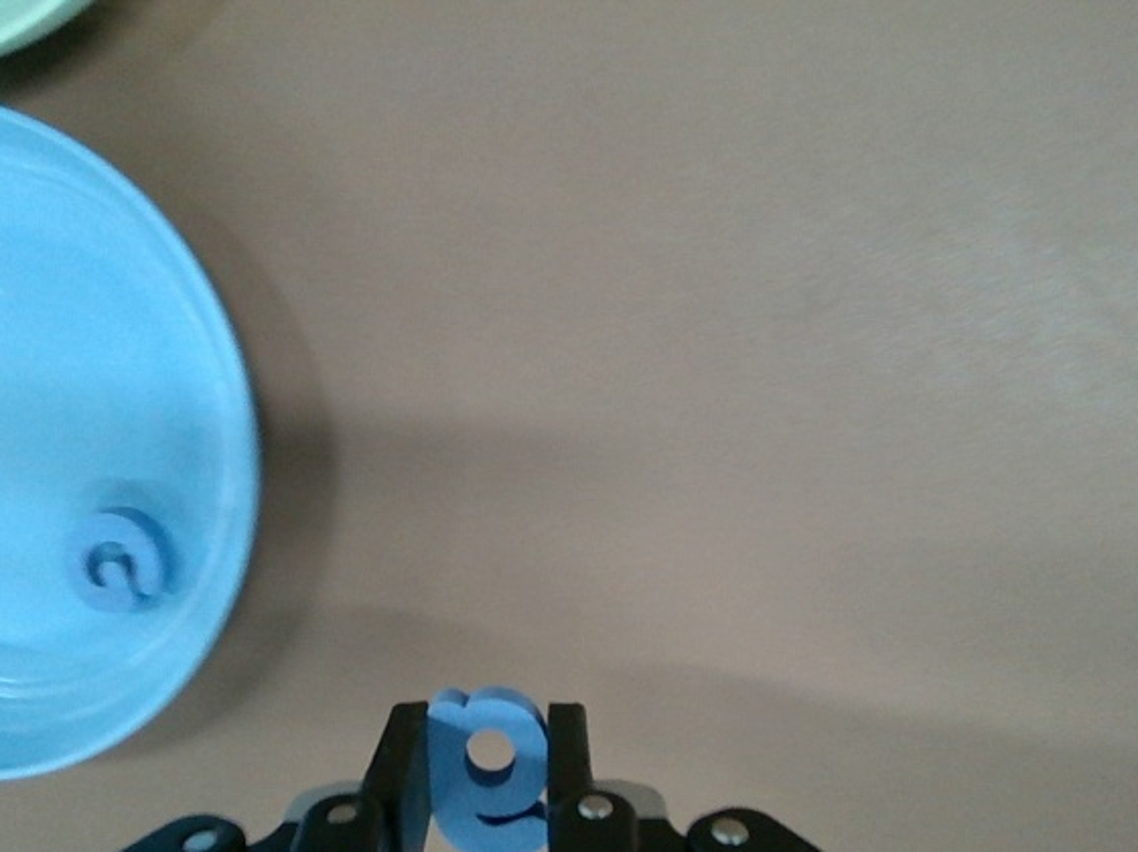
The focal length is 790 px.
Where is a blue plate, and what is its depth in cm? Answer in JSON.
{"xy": [74, 455], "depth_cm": 24.5}
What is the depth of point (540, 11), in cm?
21.8
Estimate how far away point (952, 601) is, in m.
0.220
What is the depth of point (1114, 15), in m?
0.201
